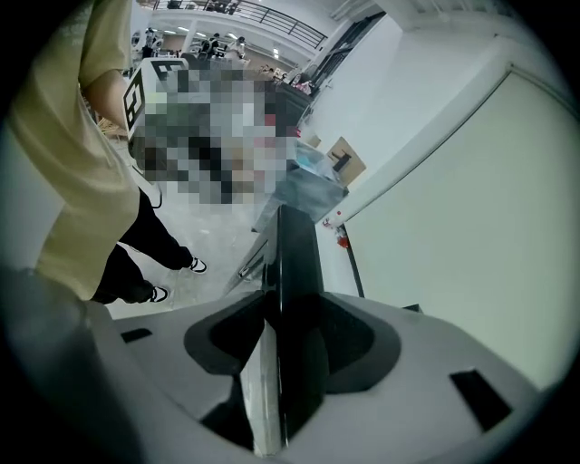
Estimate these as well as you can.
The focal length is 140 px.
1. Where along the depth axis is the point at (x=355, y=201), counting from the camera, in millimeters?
1073 mm
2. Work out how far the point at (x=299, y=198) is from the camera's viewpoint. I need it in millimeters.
1021 mm
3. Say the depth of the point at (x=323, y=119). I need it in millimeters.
1739 mm
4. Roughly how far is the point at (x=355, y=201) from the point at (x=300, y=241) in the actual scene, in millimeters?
1100 mm
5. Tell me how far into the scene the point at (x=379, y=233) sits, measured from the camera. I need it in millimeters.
954 mm
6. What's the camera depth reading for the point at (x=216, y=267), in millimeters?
1013 mm
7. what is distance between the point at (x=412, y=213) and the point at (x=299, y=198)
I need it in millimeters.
812 mm
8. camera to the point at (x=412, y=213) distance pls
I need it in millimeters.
744 mm
